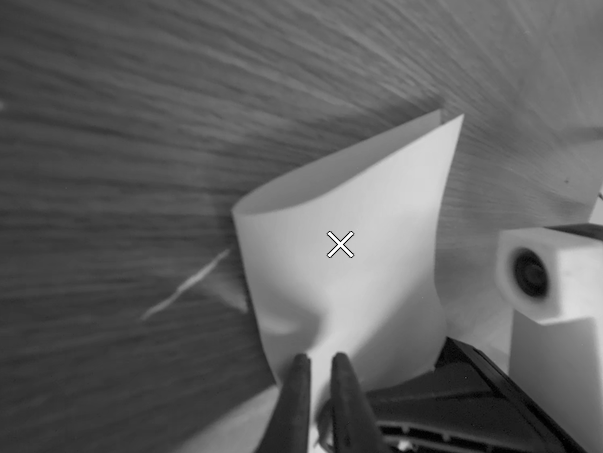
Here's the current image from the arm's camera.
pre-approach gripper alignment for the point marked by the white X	0.009 m to the right, 0.038 m up.
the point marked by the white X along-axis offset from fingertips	0.018 m.
